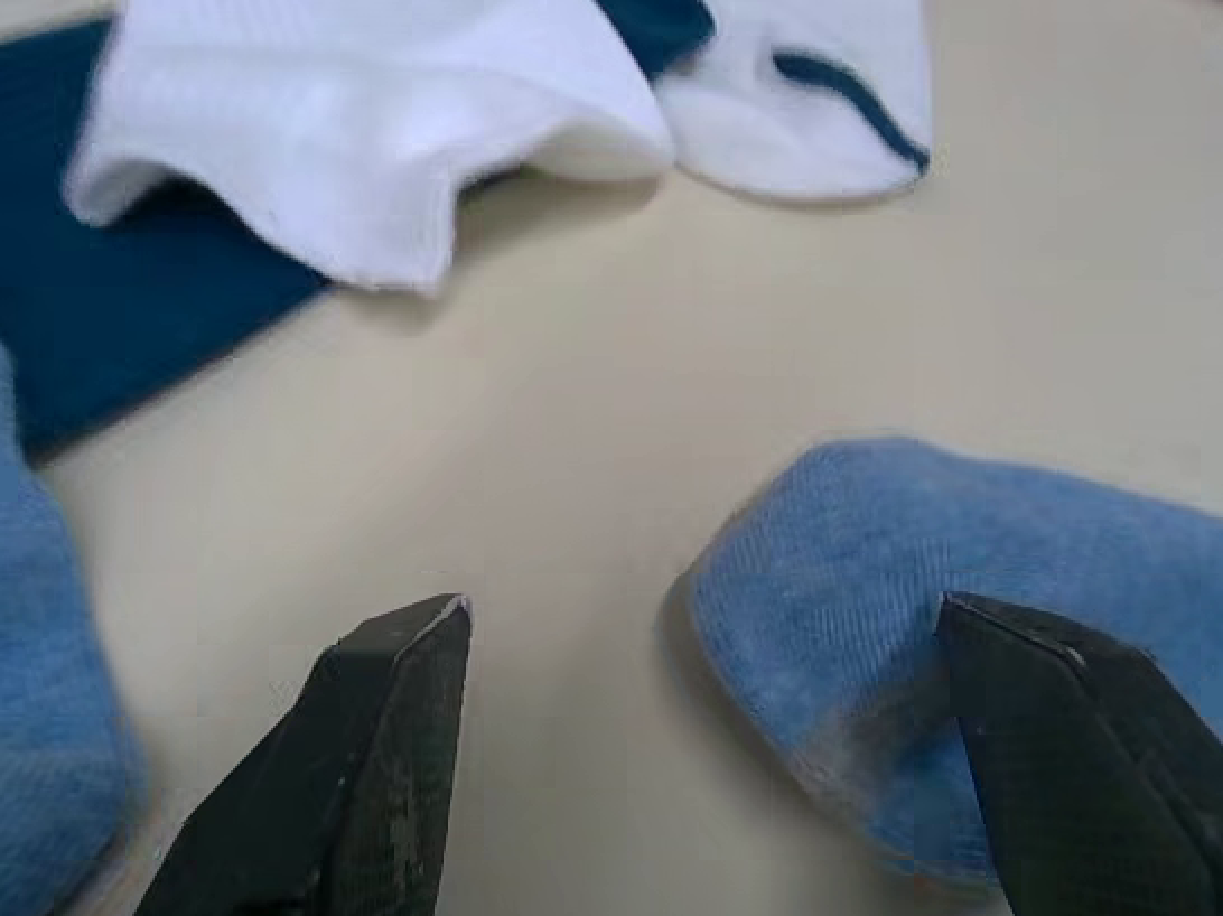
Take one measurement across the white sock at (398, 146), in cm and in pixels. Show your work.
Actual size ≈ 9.8 cm
Endpoints: (79, 146), (670, 146)
Size in the image = 670 - 79 = 591 px
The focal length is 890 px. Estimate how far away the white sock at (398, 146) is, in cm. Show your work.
Distance from the camera = focal length * actual size / size in the image = 890 * 9.8 / 591 = 14.8 cm
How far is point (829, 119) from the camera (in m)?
0.186
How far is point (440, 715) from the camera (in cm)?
8.0
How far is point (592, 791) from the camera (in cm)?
10.1
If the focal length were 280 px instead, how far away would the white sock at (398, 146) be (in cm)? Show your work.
Distance from the camera = focal length * actual size / size in the image = 280 * 9.8 / 591 = 4.6 cm
